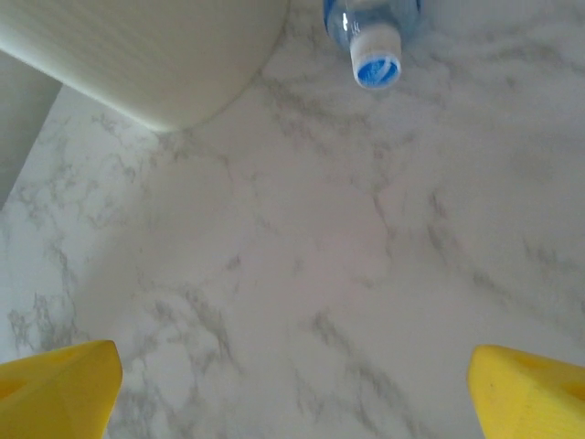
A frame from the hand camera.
To grab the white cap, do I steer left or right? Answer: Right.
In the direction the gripper is pointing, how far off is the blue-capped bottle, in centimetres? Answer: 17.8cm.
For the next grasp on the blue-capped bottle, shift left or shift right? Answer: Right.
If we only count the gripper's forward direction, how far is the white cap from the fingertips, in centimetres? Answer: 16.7cm.
